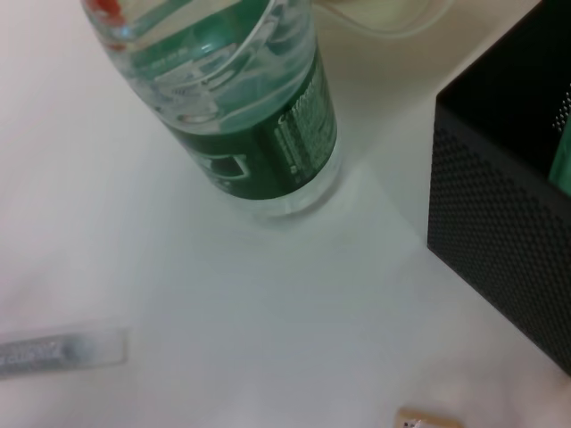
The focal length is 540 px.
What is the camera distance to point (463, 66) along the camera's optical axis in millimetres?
247

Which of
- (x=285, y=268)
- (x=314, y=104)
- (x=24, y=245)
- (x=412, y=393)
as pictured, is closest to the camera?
(x=314, y=104)

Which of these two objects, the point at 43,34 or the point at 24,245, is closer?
the point at 24,245

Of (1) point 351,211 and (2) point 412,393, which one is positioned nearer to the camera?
(2) point 412,393

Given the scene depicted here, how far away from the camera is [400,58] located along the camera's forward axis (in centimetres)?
25.5

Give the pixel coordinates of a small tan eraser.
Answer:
(430, 417)

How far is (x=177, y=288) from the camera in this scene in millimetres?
236

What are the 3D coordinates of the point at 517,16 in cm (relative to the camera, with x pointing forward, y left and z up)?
(25.1, -10.4, 9.1)

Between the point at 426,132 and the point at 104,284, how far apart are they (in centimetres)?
15.9

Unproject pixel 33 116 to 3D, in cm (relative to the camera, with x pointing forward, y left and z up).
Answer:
(28.8, 13.6, 5.2)

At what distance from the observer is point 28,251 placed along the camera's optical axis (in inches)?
10.17

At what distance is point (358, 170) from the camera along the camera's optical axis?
239 mm

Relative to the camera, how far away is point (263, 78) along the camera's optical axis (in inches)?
5.90

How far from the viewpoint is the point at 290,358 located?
0.216 metres

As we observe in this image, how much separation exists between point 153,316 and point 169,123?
3.98 inches

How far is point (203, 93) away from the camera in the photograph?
0.147 meters

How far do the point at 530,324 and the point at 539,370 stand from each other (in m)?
0.023

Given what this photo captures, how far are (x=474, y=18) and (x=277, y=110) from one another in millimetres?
142
